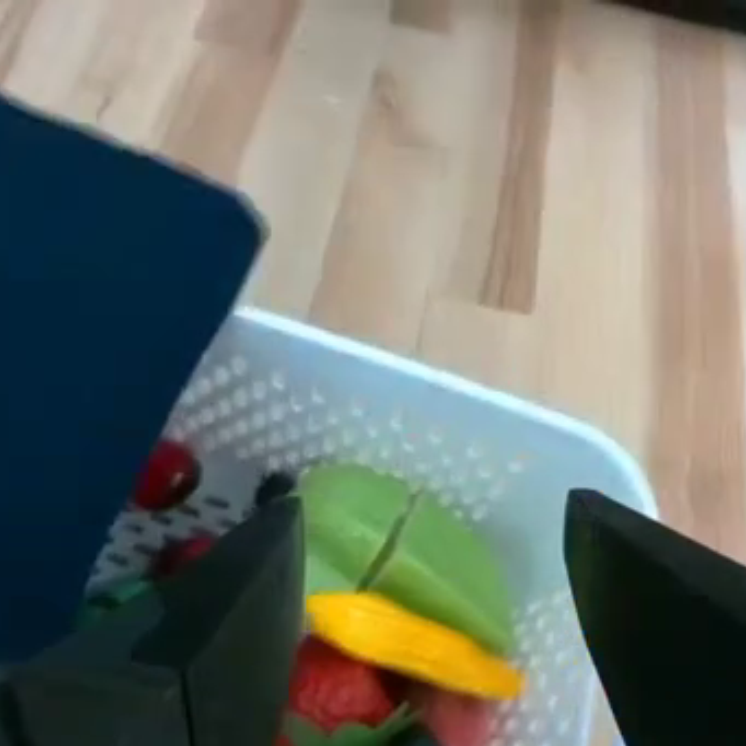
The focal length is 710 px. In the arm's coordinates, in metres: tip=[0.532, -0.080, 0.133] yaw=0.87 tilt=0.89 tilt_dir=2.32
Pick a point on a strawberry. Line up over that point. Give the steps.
Strawberry: pixel (329, 690)
Spot straight below the gripper: (362, 631)
Gap right in the image ≈ -0.007 m
Gap up in the image ≈ -0.012 m
Image right, in the arm's axes = (cos(yaw), sin(yaw)) = (cos(0.87), sin(0.87)) = (0.645, 0.764)
Image up, in the arm's axes = (-sin(yaw), cos(yaw)) = (-0.764, 0.645)
Move = gap right · image right + gap up · image up = -0.007 · (0.645, 0.764) + (-0.012) · (-0.764, 0.645) = (0.005, -0.013) m
New position = tip + move = (0.532, -0.080) + (0.005, -0.013) = (0.537, -0.093) m
Distance to move = √(0.005² + (-0.013)²) = 0.014 m
Lined up before moving (within 0.02 m)? 0.014 < 0.02, so yes
